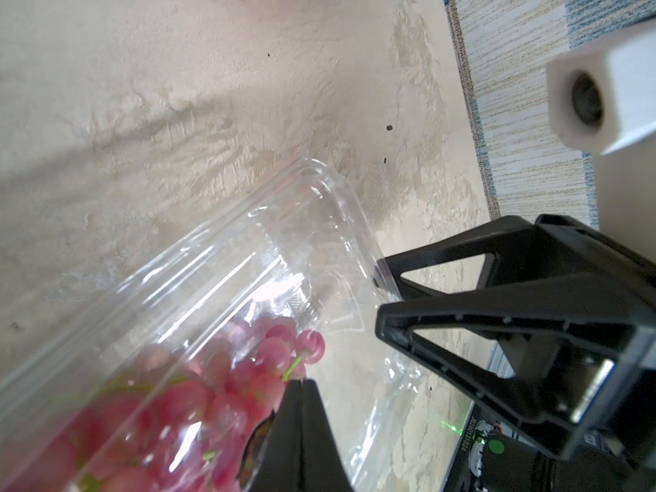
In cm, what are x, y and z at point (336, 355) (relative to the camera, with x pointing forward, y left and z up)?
(20.7, -0.5, -7.5)

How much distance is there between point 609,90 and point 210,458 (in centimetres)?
18.3

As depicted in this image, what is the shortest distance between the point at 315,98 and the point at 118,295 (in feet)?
0.557

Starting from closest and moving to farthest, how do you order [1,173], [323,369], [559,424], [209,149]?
[1,173] → [559,424] → [209,149] → [323,369]

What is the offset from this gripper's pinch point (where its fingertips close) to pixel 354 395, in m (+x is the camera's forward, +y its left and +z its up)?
(0.124, -0.028, -0.061)

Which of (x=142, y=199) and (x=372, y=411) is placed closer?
(x=142, y=199)

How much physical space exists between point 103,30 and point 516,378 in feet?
0.766

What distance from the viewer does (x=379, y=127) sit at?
0.254m

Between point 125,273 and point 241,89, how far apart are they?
114 mm

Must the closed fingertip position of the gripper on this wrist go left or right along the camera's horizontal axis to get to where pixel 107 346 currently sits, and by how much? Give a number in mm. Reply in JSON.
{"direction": "left", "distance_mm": 86}

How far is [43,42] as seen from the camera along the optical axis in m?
0.097

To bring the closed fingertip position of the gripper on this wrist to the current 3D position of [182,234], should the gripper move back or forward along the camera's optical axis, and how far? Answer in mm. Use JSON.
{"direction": "forward", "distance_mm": 36}

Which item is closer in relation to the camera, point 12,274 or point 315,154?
point 12,274

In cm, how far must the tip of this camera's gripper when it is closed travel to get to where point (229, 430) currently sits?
4.4

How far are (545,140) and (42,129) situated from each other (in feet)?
1.818

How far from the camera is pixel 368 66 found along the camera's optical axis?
0.245m

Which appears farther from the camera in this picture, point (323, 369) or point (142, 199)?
point (323, 369)

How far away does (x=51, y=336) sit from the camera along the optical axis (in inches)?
3.88

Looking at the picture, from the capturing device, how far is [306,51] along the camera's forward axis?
0.194 m

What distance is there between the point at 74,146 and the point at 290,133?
115mm

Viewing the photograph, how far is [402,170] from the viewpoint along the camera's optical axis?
280mm

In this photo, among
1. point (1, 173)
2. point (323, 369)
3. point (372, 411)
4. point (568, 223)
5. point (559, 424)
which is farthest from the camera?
point (372, 411)

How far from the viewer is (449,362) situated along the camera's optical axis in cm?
12.7

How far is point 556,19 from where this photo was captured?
1.206ft

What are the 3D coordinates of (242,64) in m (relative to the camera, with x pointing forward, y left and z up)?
(0.158, 0.051, 0.101)

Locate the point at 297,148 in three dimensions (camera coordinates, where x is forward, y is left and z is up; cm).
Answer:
(18.6, 2.1, 6.3)

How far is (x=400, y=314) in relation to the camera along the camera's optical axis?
0.126 metres
